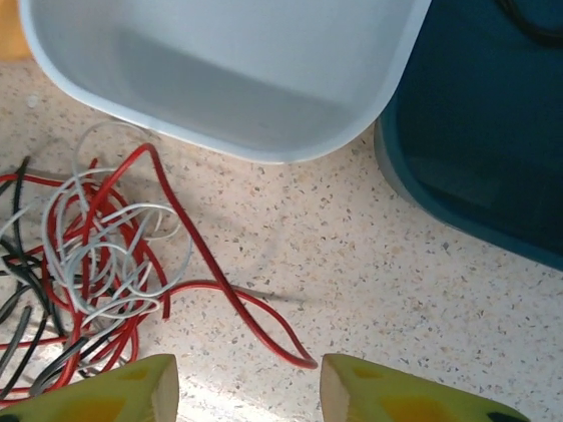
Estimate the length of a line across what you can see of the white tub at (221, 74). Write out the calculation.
Physical span ≈ 14.3 cm
Edges: (46, 74), (402, 74)
Apparent span = 402 − 46 = 356 px
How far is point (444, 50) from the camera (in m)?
0.21
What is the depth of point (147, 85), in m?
0.22
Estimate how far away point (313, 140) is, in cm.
15.5
